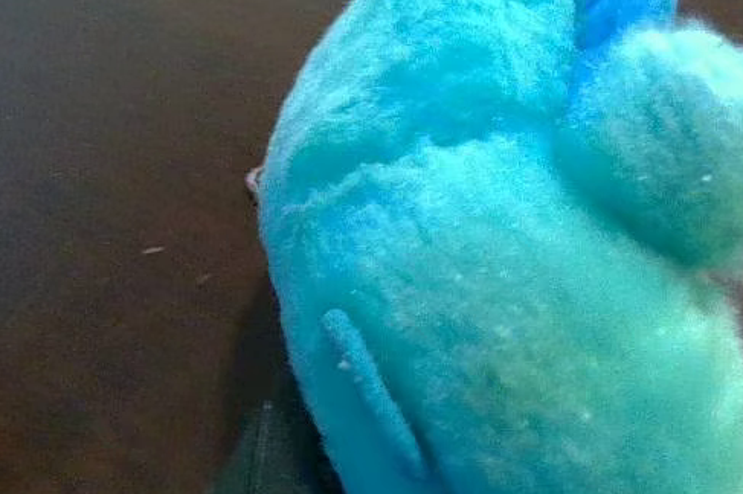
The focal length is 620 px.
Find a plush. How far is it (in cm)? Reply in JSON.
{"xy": [525, 317], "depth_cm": 5.7}
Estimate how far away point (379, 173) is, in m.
0.068
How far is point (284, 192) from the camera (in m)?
0.076
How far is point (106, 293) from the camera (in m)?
0.123
